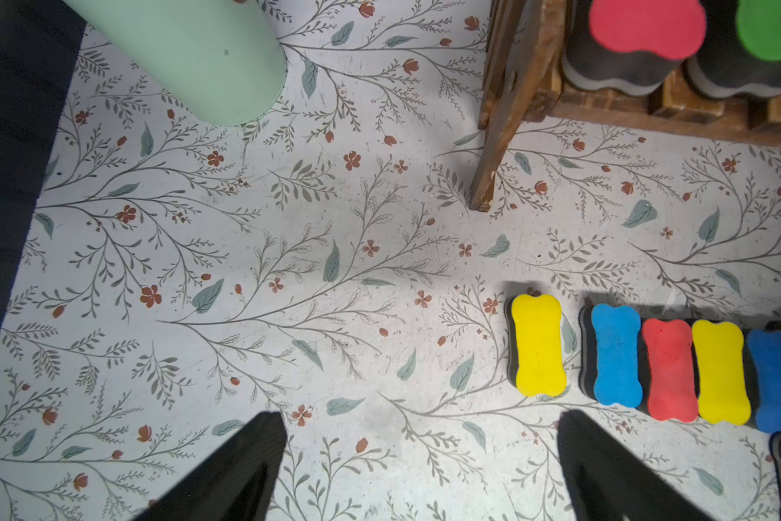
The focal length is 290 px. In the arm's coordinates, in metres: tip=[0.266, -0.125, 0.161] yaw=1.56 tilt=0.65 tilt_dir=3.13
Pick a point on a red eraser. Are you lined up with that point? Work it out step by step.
Red eraser: at (661, 28)
Where the gripper would land if lowered straight down: (416, 359)
Gap right in the image ≈ 0.080 m
Gap up in the image ≈ 0.119 m
Image right, in the arm's axes = (cos(yaw), sin(yaw)) = (cos(1.56), sin(1.56)) = (0.011, 1.000)
Image up, in the arm's axes = (-sin(yaw), cos(yaw)) = (-1.000, 0.011)
Move = gap right × image right + gap up × image up = 0.080 × (0.011, 1.000) + 0.119 × (-1.000, 0.011) = (-0.118, 0.081) m
Target = tip + move = (0.266, -0.125) + (-0.118, 0.081) = (0.148, -0.044) m
Length of the move = √((-0.118)² + 0.081²) = 0.143 m
Lined up (within 0.02 m)? 0.143 ≥ 0.02, so no
